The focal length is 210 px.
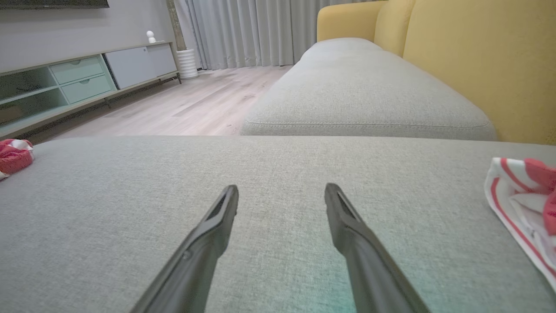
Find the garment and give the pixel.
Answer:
[13,157]

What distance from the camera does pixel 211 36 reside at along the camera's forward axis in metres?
3.350

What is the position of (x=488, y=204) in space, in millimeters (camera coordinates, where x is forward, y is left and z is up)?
(162, -166, -25)

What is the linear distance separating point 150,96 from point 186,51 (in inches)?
37.32

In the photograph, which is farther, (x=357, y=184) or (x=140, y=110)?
(x=140, y=110)

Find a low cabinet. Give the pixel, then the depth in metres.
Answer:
(65, 82), 1.549 metres

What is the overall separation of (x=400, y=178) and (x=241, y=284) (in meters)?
0.164

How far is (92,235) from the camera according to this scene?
0.166m

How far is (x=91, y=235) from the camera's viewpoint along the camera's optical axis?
0.544 ft

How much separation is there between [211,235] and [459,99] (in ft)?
1.955

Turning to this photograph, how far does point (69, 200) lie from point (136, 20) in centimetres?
322.5

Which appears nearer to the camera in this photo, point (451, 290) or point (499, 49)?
point (451, 290)

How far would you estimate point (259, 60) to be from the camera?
340.0 cm

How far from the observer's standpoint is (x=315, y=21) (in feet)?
9.608

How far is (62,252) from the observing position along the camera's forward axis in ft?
0.508

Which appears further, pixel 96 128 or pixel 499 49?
pixel 96 128

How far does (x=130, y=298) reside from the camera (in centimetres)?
12.3

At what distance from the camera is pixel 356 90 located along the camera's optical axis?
51.3 cm

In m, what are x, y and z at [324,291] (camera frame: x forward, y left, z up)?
(0.117, -0.026, -0.065)
